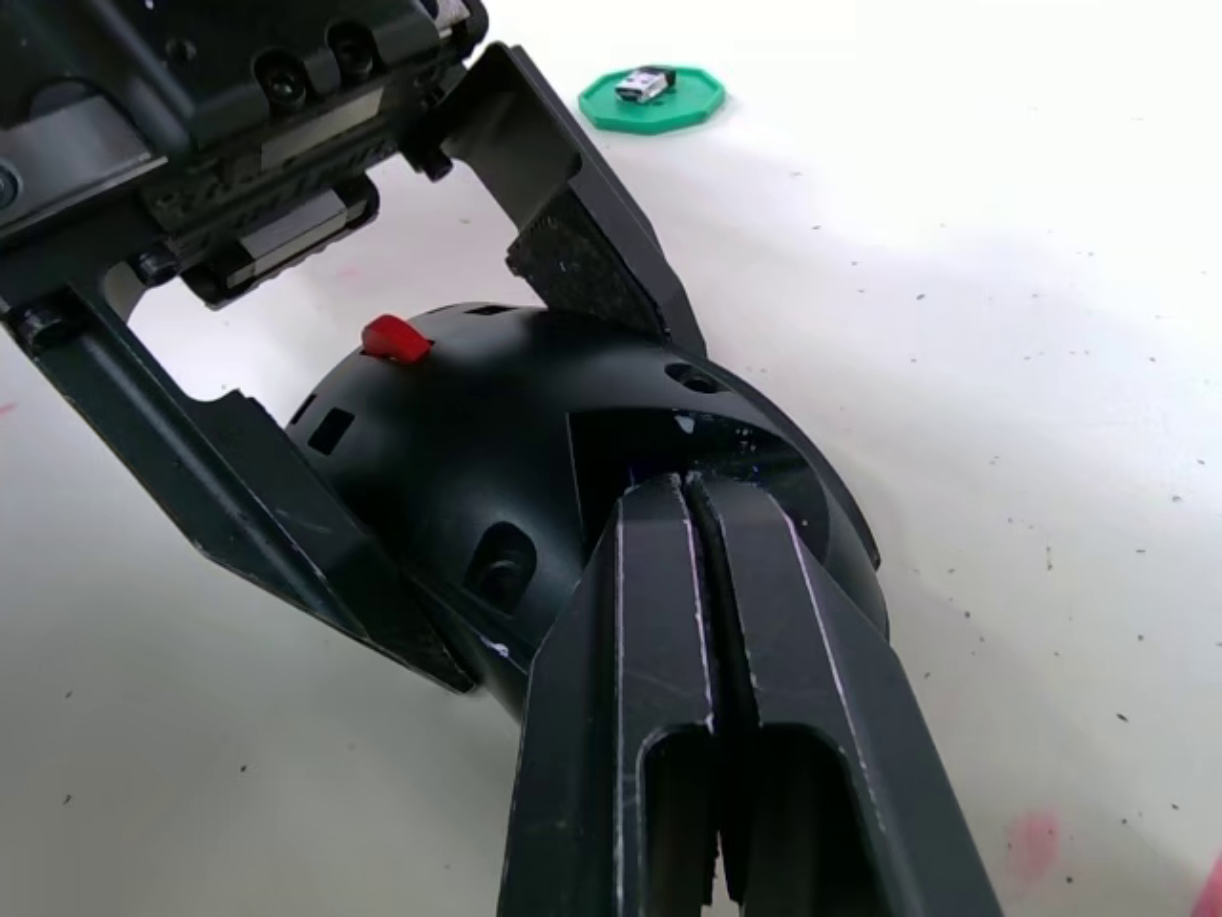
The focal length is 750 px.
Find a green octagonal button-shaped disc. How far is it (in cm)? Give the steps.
Pixel: (690, 104)
Opposite edges: (579, 106), (724, 96)
Size in pixels = √((724 - 579)² + (106 - 96)²) = 145 px
Real size ≈ 5.2 cm
Depth = focal length · real size / size in pixels = 750 · 5.2 / 145 = 26.9 cm
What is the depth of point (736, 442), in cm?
11.3
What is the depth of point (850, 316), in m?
0.18
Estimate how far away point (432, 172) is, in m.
0.15
